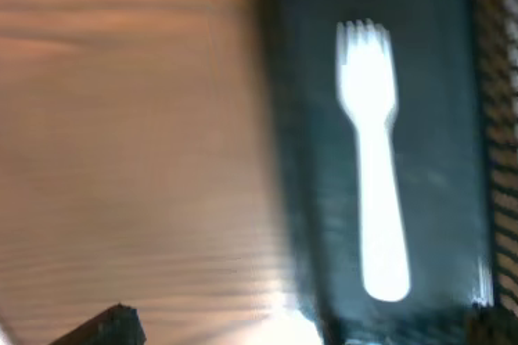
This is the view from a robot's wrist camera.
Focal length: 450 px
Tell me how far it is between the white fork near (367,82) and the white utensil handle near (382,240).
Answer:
96mm.
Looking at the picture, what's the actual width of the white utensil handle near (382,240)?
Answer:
23mm.
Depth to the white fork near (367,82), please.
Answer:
264mm.
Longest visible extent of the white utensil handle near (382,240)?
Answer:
109mm.
